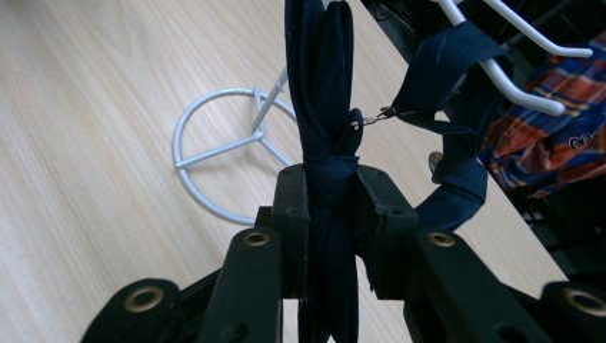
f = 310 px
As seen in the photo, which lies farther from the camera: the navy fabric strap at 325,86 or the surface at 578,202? surface at 578,202
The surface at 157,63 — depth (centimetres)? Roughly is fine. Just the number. 28
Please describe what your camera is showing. Your black gripper is holding a bunched piece of navy fabric above a light wood surface, with a white wire stand below and an orange and blue plaid cloth off to the right.
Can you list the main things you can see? Gripper jaws, dark fabric, white wire stand, wooden surface, plaid cloth
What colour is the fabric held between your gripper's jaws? It is dark navy blue.
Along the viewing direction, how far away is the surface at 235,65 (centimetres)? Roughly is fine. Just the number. 32
